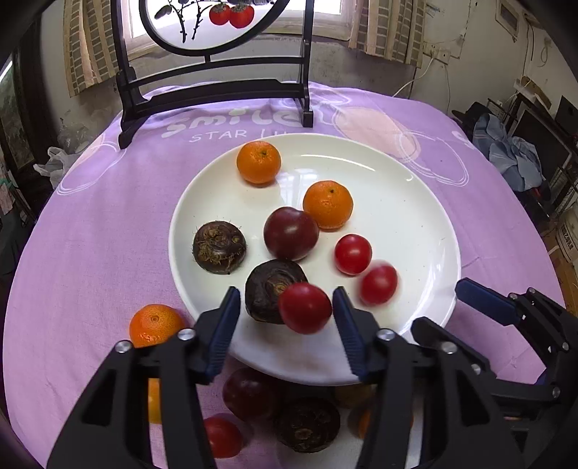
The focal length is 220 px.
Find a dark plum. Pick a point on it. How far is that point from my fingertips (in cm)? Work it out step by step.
Where the fingertips would meet: at (285, 295), depth ≈ 13.1 cm
Dark plum: at (290, 232), depth ≈ 15.5 cm
Forward = object depth - fingertip depth = 15.5 - 13.1 = 2.4 cm
Right of the fingertips ≈ 0.4 cm
Down from the fingertips ≈ -3.8 cm
Distance = sqrt(forward^2 + right^2 + down^2) = sqrt(2.4^2 + 0.4^2 + (-3.8)^2) = 4.5 cm
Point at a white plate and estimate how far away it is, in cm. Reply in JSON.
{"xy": [415, 216], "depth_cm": 20.8}
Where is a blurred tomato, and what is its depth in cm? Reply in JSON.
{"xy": [305, 307], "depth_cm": 11.1}
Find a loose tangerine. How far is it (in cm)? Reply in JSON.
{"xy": [155, 323], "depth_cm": 12.2}
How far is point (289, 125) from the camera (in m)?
0.33
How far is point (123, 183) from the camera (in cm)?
23.2
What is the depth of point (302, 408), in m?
0.10
